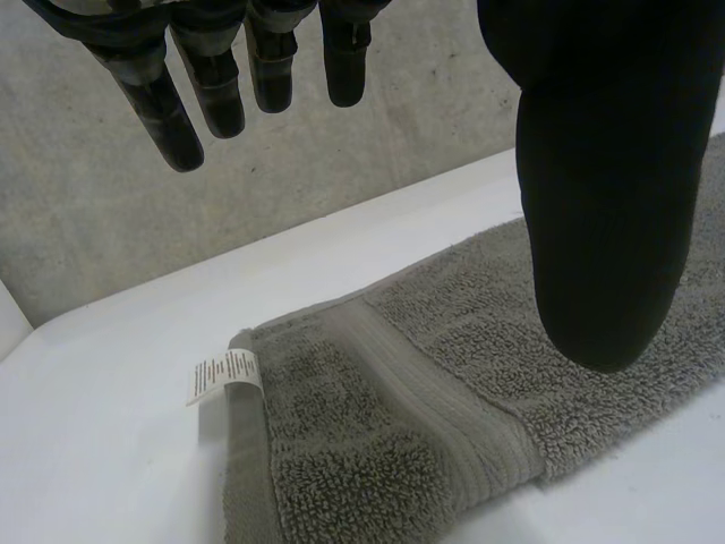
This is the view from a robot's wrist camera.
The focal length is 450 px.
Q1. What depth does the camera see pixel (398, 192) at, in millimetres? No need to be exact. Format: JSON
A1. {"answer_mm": 699}

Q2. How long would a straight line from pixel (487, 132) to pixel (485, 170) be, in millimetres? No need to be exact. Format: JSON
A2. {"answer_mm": 109}

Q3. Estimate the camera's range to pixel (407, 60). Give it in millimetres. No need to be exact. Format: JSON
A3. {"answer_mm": 668}

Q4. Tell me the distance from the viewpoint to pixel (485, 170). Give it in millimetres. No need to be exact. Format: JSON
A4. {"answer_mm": 669}

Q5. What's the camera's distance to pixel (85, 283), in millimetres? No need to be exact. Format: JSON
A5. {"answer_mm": 622}

